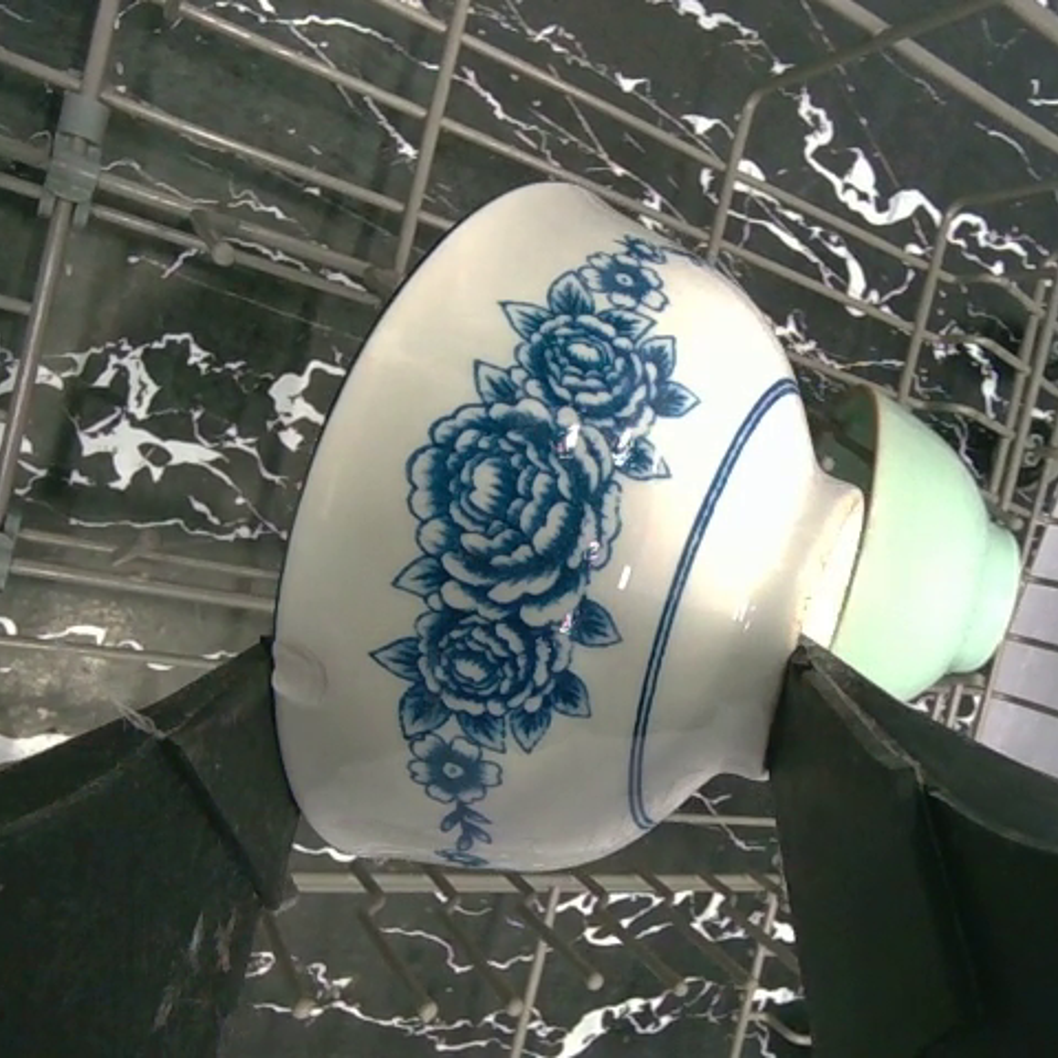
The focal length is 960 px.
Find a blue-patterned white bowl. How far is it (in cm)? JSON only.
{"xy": [576, 541], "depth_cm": 11.6}
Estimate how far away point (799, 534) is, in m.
0.13
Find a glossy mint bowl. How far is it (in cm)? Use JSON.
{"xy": [940, 560], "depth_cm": 29.0}
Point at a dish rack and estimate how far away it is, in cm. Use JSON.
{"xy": [953, 303], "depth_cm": 44.8}
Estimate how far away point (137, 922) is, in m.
0.09
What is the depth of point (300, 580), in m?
0.12
